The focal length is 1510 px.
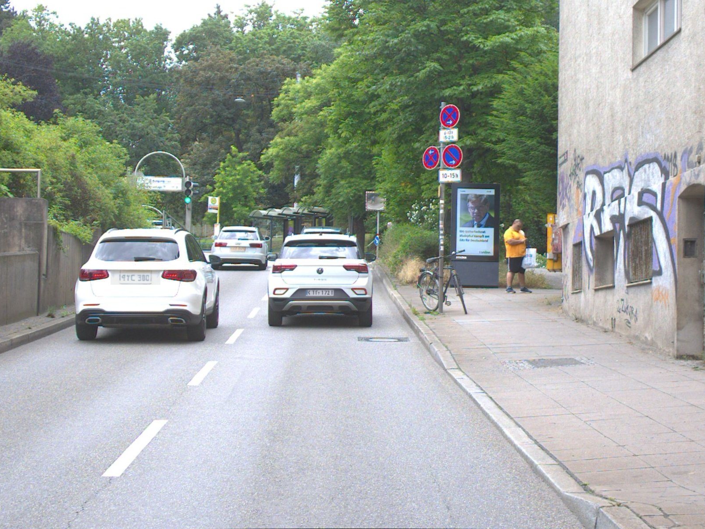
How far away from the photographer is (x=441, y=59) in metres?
38.4

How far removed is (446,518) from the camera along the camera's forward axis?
27.6ft

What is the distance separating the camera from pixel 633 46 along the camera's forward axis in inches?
828

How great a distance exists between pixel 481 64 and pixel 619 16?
637 inches

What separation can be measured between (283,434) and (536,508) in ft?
11.2

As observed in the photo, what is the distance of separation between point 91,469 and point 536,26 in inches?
1334

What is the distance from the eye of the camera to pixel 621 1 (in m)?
21.9

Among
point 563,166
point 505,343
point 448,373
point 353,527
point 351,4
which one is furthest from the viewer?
point 351,4

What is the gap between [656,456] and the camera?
10274 millimetres

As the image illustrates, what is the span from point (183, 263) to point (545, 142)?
9400mm

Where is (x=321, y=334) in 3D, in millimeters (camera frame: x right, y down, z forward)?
(-479, 1088, 23560)

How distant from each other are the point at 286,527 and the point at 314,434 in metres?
3.80

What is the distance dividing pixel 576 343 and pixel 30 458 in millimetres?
10512

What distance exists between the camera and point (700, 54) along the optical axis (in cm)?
1714

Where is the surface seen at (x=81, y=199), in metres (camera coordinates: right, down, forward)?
(-5.53, -1.32, 30.75)

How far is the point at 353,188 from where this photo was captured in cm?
7653

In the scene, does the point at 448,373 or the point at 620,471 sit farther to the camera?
the point at 448,373

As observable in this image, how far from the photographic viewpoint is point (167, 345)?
69.8ft

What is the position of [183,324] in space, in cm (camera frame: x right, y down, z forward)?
(-232, 82, 2081)

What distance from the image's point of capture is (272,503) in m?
8.87

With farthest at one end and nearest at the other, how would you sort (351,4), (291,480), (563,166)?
1. (351,4)
2. (563,166)
3. (291,480)

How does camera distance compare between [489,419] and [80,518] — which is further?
[489,419]

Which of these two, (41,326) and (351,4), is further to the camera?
(351,4)
